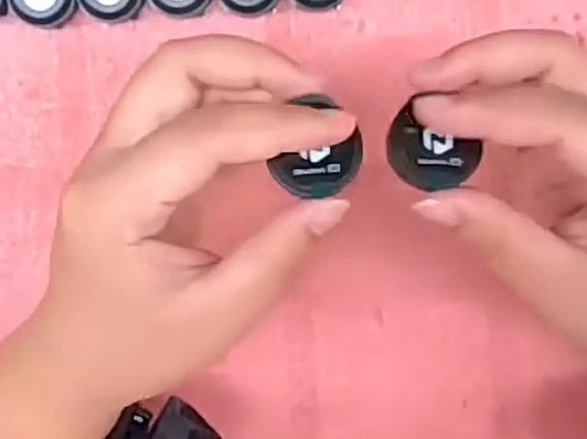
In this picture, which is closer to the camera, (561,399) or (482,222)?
(482,222)

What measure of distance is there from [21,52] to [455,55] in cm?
20.1

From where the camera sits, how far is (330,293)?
0.351 m

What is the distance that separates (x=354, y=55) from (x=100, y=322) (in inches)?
6.82

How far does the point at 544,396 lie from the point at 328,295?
0.111m

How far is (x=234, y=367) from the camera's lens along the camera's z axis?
35.8 cm

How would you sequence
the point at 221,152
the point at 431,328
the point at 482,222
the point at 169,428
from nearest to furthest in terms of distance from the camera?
the point at 221,152 < the point at 482,222 < the point at 169,428 < the point at 431,328

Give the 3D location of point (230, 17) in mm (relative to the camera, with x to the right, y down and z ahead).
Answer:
(-29, -91, 325)

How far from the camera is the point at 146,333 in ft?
0.739

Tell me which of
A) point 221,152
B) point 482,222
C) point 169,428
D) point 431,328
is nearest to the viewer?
point 221,152

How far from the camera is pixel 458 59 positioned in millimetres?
232

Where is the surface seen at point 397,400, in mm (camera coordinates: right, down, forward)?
(49, 83, 362)

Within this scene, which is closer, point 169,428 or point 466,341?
point 169,428

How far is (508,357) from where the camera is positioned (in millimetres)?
355

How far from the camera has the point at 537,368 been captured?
0.354m

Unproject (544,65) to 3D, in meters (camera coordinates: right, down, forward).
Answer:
(0.079, -0.048, 0.228)

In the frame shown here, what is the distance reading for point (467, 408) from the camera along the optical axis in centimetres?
36.3

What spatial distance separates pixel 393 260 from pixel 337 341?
4.5 centimetres

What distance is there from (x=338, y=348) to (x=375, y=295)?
0.030 m

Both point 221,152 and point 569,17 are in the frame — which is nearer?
point 221,152

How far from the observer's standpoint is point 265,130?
8.23 inches

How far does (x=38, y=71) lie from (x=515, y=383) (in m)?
0.263

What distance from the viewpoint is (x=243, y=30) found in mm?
327
